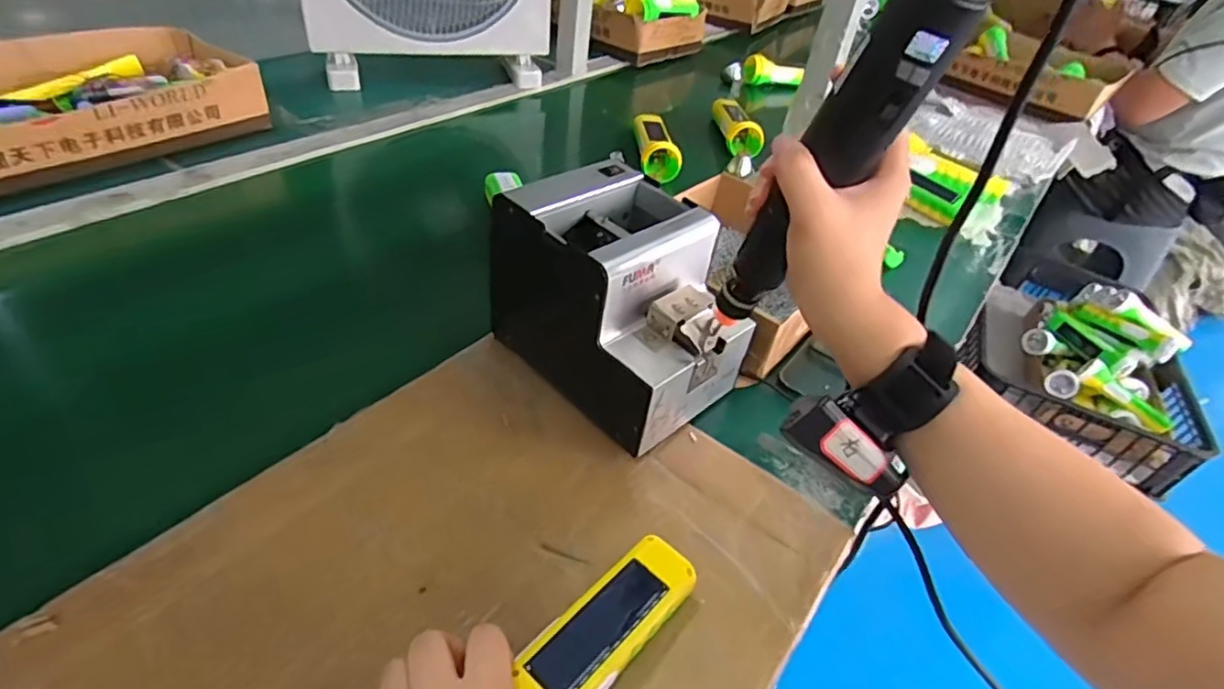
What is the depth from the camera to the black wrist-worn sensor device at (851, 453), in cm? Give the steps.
Edge pixels: (792, 406), (906, 480)
Physical size across the view ≈ 7.9 cm
Size in the image = sqrt((906 - 792)^2 + (480 - 406)^2) = 136 px
Focal length ≈ 630 px
Distance = focal length * physical size / size in the image = 630 * 7.9 / 136 = 36.6 cm
